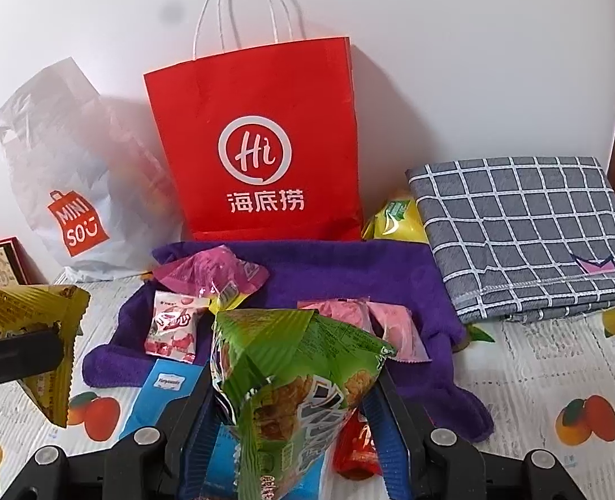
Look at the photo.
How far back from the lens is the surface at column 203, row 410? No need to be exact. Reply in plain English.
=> Estimated at 9 centimeters.
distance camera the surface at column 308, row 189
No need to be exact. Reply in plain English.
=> About 40 centimeters.
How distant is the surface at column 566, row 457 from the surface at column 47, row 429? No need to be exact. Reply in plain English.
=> They're about 50 centimeters apart.
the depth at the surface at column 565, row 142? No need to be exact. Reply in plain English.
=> The camera is 42 centimeters from the surface at column 565, row 142.
